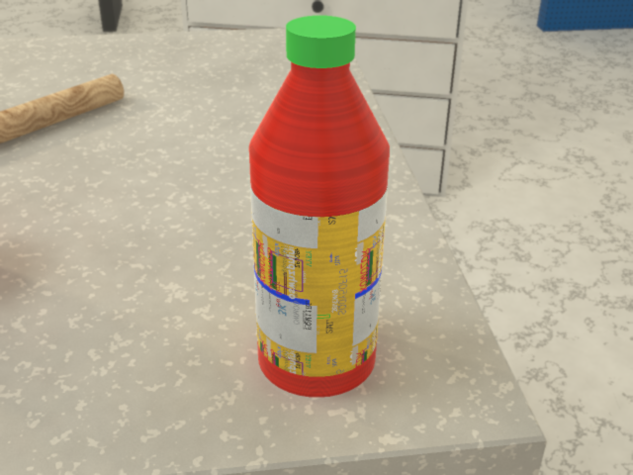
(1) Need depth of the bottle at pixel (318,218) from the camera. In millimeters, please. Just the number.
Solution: 343
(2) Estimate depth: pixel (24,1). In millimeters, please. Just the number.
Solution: 3323
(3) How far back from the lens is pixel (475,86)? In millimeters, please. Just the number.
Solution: 2576
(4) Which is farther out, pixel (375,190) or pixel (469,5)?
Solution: pixel (469,5)
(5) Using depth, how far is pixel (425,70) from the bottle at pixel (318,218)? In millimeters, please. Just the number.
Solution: 1504
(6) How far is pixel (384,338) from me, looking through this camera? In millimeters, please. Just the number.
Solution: 444
